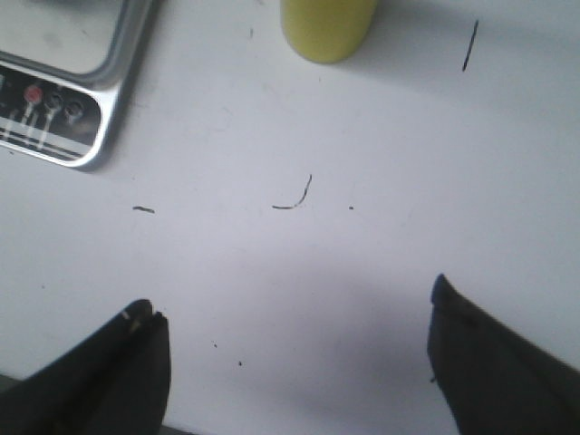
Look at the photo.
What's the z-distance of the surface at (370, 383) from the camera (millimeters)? ~304 millimetres
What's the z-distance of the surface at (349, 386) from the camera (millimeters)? ~304 millimetres
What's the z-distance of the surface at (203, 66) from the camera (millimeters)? ~325 millimetres
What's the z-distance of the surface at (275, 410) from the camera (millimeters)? ~303 millimetres
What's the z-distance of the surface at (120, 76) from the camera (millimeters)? ~302 millimetres
